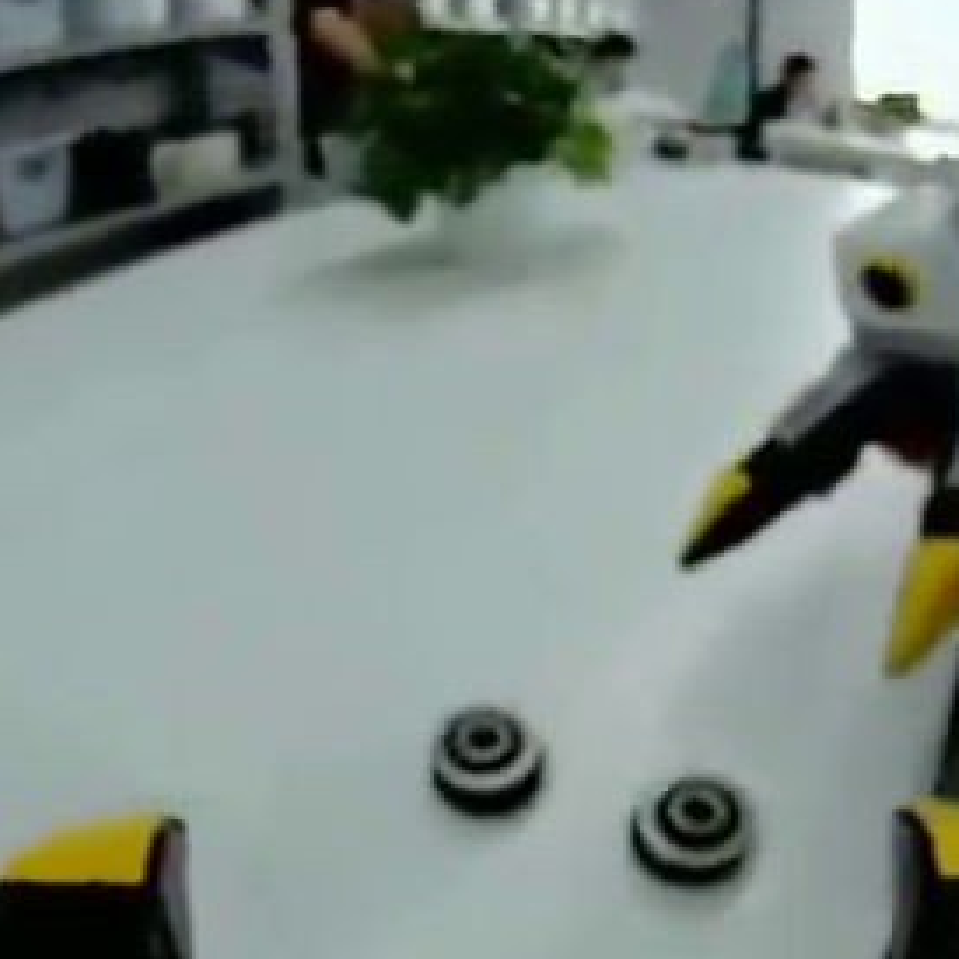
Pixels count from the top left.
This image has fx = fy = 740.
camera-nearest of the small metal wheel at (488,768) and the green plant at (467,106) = the small metal wheel
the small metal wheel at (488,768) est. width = 1.6 inches
